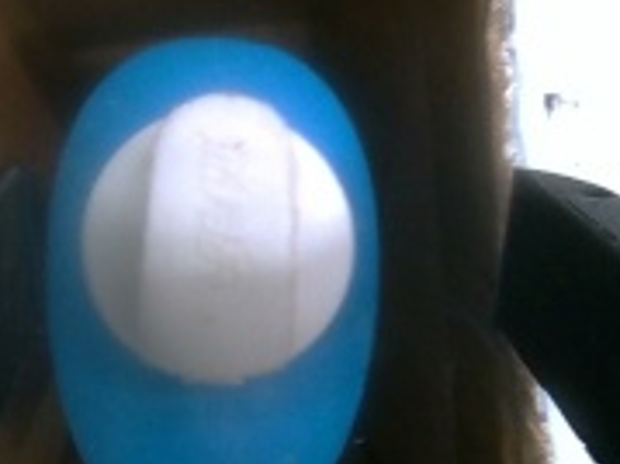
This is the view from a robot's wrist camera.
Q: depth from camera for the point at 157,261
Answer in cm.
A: ~8.3 cm
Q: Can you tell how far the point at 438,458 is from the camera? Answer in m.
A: ~0.167 m
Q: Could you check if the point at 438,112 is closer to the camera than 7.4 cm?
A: no
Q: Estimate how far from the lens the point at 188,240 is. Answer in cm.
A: ~8.2 cm
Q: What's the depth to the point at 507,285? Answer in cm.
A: ~10.3 cm
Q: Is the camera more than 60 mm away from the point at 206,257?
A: yes
